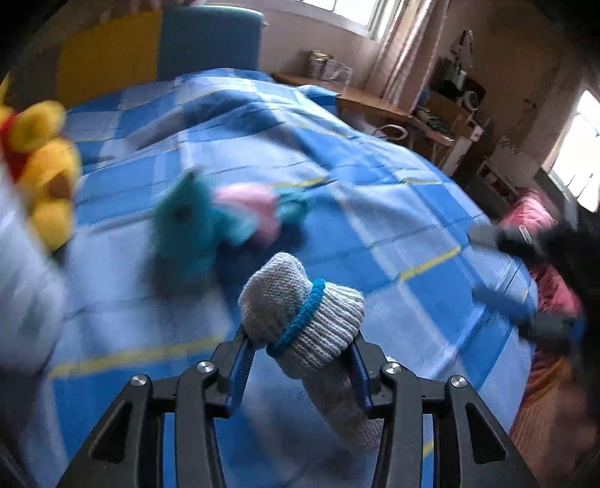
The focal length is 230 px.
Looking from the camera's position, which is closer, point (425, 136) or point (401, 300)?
point (401, 300)

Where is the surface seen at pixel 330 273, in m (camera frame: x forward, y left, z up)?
(0.209, -0.030, -0.010)

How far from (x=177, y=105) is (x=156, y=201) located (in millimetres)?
290

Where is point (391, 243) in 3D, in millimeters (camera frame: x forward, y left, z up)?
(255, -110, 22)

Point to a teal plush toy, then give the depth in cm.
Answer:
[191, 229], 15.1 cm

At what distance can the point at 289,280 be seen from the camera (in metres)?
0.103

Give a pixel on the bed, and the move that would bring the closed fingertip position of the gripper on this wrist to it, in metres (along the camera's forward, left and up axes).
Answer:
(394,233), offset (0.136, -0.119, 0.071)

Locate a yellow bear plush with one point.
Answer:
[41,169]

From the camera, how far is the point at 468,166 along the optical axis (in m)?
1.741

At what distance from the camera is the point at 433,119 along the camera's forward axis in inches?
45.96

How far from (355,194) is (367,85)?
1368 millimetres

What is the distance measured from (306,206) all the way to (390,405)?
0.622 feet

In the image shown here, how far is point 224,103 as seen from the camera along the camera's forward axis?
34.1 centimetres

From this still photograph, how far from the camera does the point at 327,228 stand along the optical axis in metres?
0.244

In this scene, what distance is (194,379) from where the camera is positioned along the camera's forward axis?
69mm

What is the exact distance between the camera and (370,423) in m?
0.099

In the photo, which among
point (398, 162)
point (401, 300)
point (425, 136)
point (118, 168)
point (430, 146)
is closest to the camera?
point (401, 300)

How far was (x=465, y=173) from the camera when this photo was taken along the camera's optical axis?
181.5cm

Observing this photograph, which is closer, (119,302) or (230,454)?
(230,454)

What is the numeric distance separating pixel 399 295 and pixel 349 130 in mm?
410
